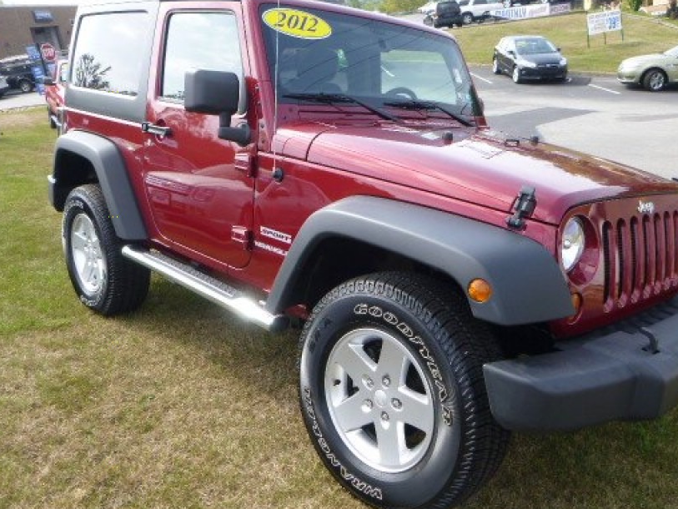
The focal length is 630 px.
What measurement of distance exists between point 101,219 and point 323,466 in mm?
2290

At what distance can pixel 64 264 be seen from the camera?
567 centimetres

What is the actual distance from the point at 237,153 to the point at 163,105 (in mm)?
780

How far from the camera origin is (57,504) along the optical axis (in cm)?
263

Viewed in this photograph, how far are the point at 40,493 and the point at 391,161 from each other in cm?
199

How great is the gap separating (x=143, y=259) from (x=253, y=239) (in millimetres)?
1034

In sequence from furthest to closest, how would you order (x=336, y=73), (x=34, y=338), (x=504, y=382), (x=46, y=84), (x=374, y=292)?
(x=46, y=84) → (x=34, y=338) → (x=336, y=73) → (x=374, y=292) → (x=504, y=382)

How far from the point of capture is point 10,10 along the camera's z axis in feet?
188

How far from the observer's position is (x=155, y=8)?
147 inches

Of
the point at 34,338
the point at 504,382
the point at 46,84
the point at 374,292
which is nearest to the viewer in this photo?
the point at 504,382

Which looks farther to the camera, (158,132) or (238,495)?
(158,132)

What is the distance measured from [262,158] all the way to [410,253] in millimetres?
1052

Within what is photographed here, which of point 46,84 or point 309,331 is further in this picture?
point 46,84

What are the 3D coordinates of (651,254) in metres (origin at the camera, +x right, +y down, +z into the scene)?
(1.22, 0.00, 2.41)

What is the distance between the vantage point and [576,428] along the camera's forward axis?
6.58 ft

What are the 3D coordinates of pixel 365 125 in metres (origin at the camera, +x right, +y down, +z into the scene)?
(0.13, -0.62, 3.04)

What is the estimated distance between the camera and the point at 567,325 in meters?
2.20

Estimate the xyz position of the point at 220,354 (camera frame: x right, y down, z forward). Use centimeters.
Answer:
(-71, 60, 387)

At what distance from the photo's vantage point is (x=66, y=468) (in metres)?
2.85

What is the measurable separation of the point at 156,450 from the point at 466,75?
2.75 m

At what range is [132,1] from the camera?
4008mm

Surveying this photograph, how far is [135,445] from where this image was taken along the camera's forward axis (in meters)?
3.01

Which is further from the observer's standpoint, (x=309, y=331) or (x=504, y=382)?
(x=309, y=331)
